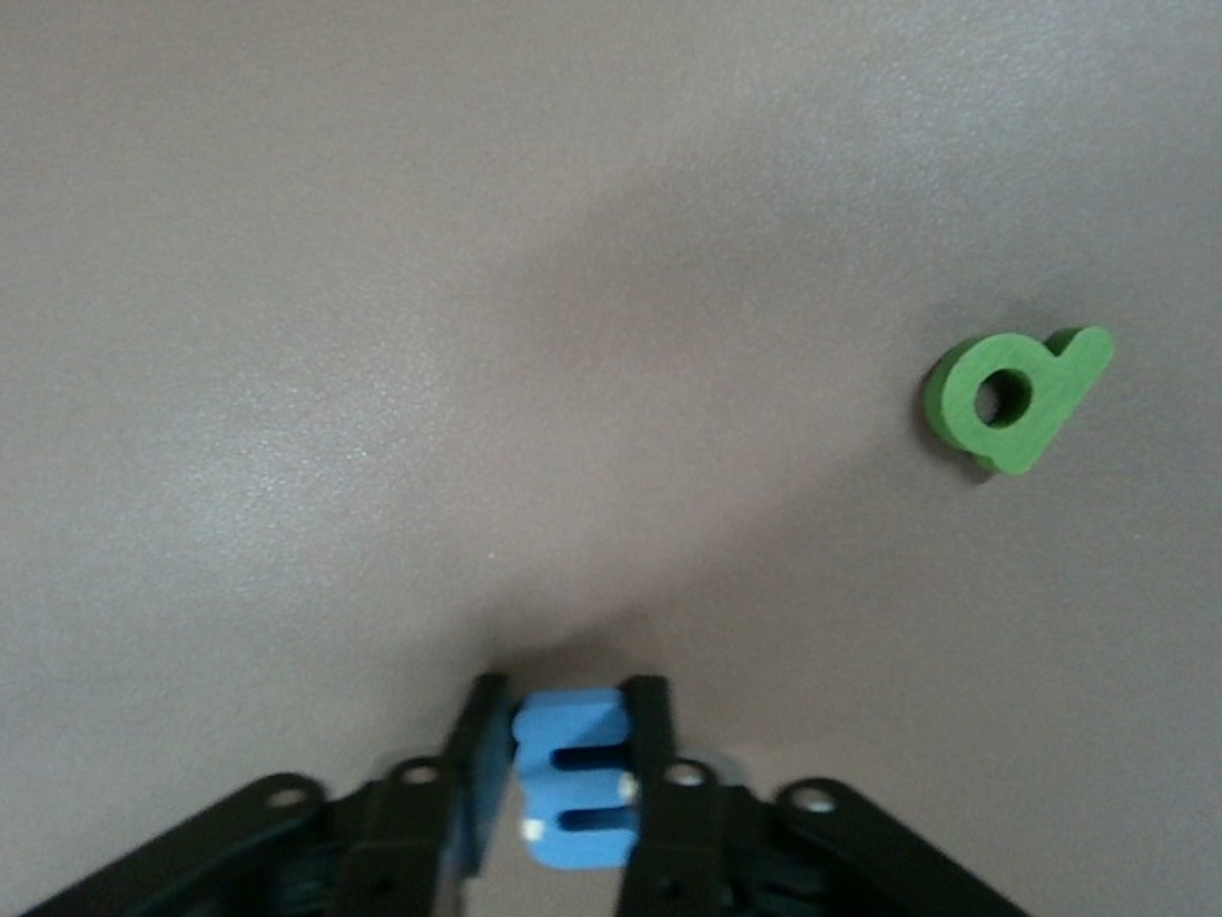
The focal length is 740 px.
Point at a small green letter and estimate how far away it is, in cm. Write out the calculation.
Position in the image: (1037, 381)
Edge pixels: (968, 342), (1067, 417)
Apparent span = sqrt((1067 - 968)^2 + (417 - 342)^2) = 124 px
True span ≈ 2.4 cm
Distance = focal length * true span / apparent span = 740 * 2.4 / 124 = 14.3 cm
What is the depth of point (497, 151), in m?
0.141
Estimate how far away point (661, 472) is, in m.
0.149
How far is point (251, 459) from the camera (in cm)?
14.9
